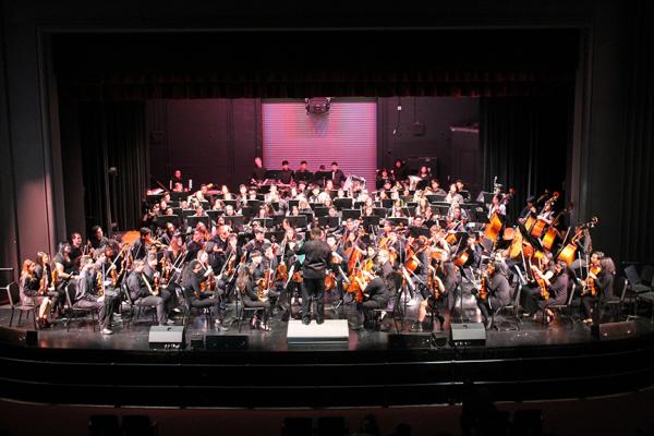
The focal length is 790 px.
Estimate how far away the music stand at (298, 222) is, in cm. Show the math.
Opposite edges: (286, 219), (307, 218)
Real size ~ 35.0 cm
Apparent size = sqrt((307 - 286)**2 + (219 - 218)**2) = 21 px
Depth = focal length * real size / apparent size = 790 * 35.0 / 21 = 1316.7 cm
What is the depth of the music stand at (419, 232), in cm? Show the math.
Opposite edges: (409, 231), (430, 231)
Real size ~ 32.8 cm
Apparent size = 430 - 409 = 21 px
Depth = focal length * real size / apparent size = 790 * 32.8 / 21 = 1233.9 cm
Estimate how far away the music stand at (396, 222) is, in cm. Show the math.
Opposite edges: (386, 220), (408, 221)
Real size ~ 37.0 cm
Apparent size = sqrt((408 - 386)**2 + (221 - 220)**2) = 22 px
Depth = focal length * real size / apparent size = 790 * 37.0 / 22 = 1328.6 cm
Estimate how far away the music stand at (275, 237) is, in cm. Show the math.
Opposite edges: (264, 236), (285, 234)
Real size ~ 34.4 cm
Apparent size = sqrt((285 - 264)**2 + (236 - 234)**2) = 21 px
Depth = focal length * real size / apparent size = 790 * 34.4 / 21 = 1294.1 cm
